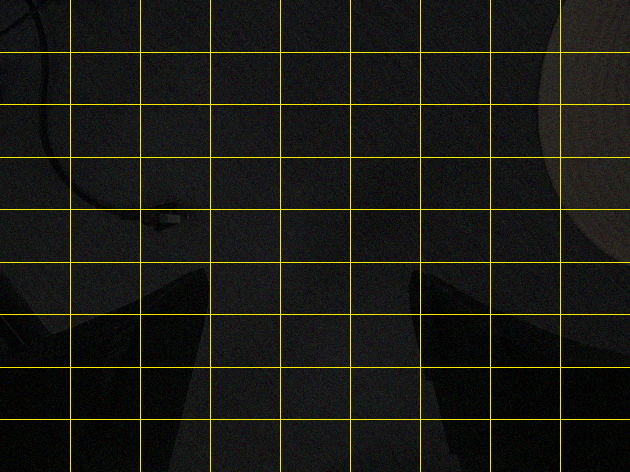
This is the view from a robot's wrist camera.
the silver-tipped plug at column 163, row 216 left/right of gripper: Left.
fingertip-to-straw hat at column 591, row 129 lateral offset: Right: 19.0 centimetres.
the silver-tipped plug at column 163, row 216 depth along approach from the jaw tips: 12.4 centimetres.
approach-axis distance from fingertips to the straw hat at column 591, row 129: 14.2 centimetres.
